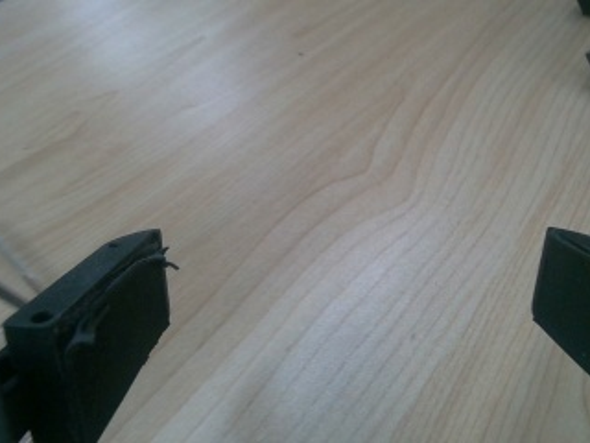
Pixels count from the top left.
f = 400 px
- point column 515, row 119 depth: 203 mm
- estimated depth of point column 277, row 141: 207 mm
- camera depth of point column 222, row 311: 155 mm
